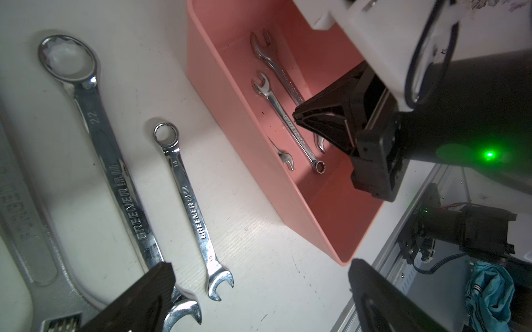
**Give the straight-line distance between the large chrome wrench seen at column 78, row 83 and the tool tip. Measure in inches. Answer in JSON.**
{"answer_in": 7.1}

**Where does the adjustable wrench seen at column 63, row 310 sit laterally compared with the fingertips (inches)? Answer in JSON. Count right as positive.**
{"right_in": -5.7}

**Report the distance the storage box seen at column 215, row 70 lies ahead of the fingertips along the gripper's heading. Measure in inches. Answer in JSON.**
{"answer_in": 3.3}

